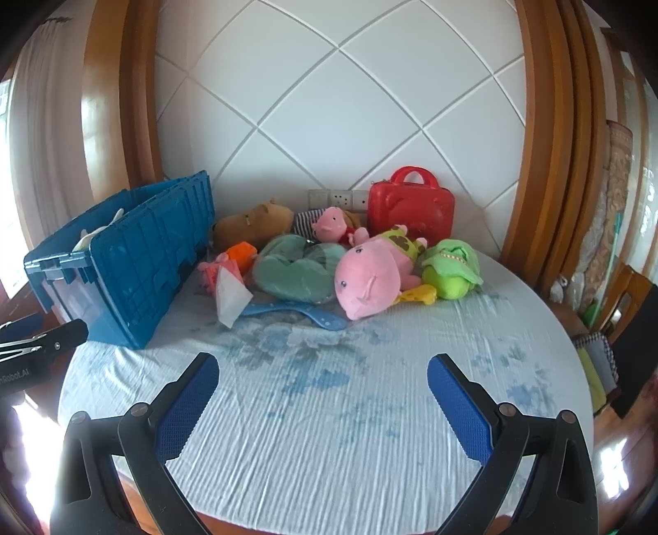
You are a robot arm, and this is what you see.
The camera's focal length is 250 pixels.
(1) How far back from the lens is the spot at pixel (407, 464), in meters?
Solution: 0.302 meters.
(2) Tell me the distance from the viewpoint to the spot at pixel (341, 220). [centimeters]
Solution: 74.6 centimeters.
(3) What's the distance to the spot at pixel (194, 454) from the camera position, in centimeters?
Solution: 30.5 centimeters.
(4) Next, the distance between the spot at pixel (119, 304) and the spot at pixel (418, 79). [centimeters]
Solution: 107.0 centimeters.
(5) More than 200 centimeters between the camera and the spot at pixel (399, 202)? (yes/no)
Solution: No.
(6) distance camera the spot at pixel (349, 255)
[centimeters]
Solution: 54.2 centimeters.
